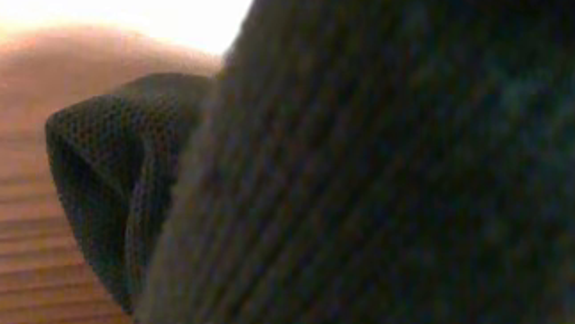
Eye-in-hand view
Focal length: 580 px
Can you tell how far the spot at pixel (64, 262) is from the camera (cm)?
about 17.9 cm
How far is the spot at pixel (38, 180) from me, looking through this camera (cm)?
about 17.2 cm
Distance of the spot at pixel (63, 285) from the lens (cm)?
about 18.0 cm
What distance separates the spot at pixel (121, 61) from the spot at pixel (38, 180) (cm)?
about 4.3 cm
What's the distance from my viewpoint to the spot at pixel (121, 61) (cm)?
about 17.3 cm
Depth of the spot at pixel (36, 18) from the viewer (cm)?
about 16.4 cm
